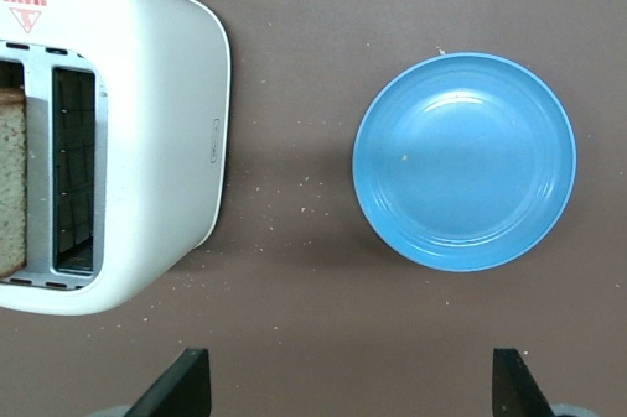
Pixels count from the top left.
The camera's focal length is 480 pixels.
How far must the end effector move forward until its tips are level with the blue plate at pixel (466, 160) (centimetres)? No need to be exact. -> 29cm in the pointing direction.
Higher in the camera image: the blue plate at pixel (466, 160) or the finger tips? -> The blue plate at pixel (466, 160) is higher in the camera image.
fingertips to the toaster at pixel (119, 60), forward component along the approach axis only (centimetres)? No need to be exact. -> Still 12cm.
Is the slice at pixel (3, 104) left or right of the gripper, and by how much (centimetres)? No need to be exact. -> Just about 20cm to the left.
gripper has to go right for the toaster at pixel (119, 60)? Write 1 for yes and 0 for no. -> 0
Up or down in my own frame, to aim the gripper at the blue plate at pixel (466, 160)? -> You'd move up.
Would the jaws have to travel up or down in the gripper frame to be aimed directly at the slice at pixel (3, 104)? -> Move up.
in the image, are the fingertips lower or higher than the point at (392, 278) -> In the image, the fingertips appear lower than the point at (392, 278).
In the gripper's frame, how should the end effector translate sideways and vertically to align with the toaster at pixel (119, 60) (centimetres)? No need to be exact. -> Shift 14cm to the left and 12cm up.
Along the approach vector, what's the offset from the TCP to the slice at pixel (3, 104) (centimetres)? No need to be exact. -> 11cm or so.
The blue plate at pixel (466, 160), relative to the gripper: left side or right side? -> It's right for the blue plate at pixel (466, 160).
